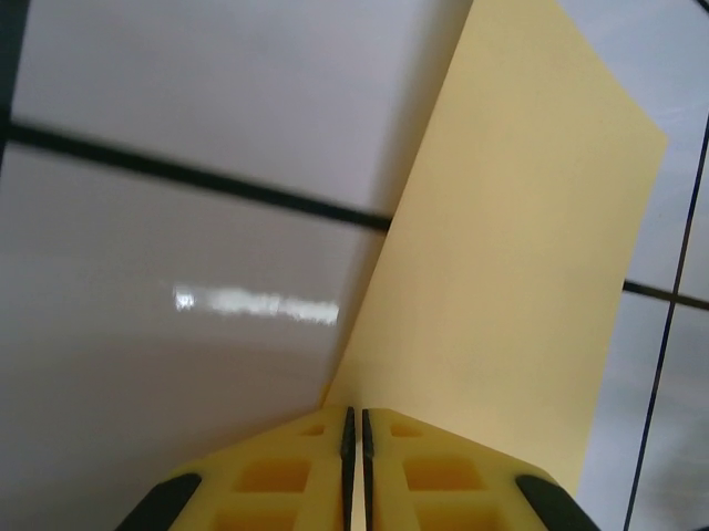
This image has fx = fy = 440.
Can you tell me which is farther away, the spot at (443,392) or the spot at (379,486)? spot at (443,392)
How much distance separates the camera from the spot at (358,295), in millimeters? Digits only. 93
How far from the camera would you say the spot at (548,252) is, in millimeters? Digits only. 121
